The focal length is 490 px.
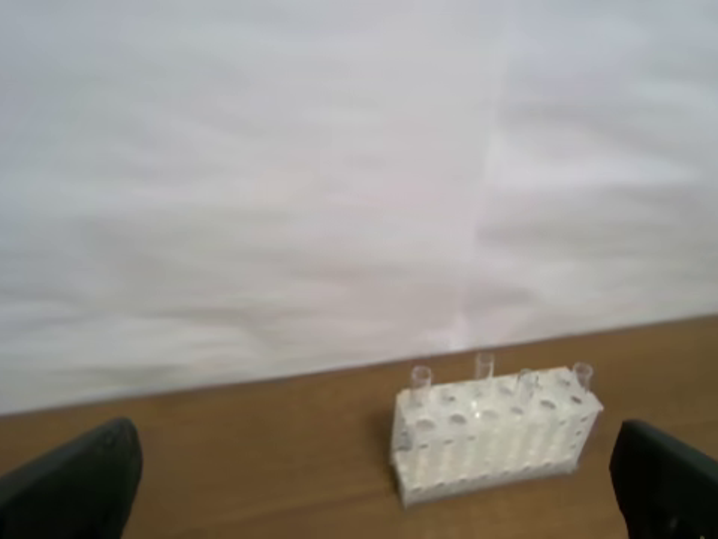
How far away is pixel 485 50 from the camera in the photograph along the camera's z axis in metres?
0.423

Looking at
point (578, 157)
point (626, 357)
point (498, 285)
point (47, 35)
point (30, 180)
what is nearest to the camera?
point (47, 35)

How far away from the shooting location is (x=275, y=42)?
0.382 metres

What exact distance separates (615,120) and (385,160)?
248mm

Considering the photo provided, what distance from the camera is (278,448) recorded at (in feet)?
1.595

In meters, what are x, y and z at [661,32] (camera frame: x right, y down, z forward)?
(0.289, -0.226, 0.449)

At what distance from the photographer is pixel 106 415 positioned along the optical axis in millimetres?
517

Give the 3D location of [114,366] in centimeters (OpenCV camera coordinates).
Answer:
(-25.6, 10.1, 51.3)

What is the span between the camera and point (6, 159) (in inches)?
15.15

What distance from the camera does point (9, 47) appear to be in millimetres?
347

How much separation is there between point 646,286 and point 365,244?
0.406 meters

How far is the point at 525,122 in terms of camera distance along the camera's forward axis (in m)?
0.469

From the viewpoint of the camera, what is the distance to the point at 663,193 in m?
0.557

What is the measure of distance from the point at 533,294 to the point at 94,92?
501 mm

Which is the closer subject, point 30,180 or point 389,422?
point 30,180

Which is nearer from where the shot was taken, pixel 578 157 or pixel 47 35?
pixel 47 35

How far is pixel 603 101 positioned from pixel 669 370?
0.352 m

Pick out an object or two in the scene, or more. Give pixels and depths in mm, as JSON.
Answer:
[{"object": "rack", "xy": [494, 434], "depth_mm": 410}, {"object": "white wall", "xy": [352, 178], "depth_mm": 459}]
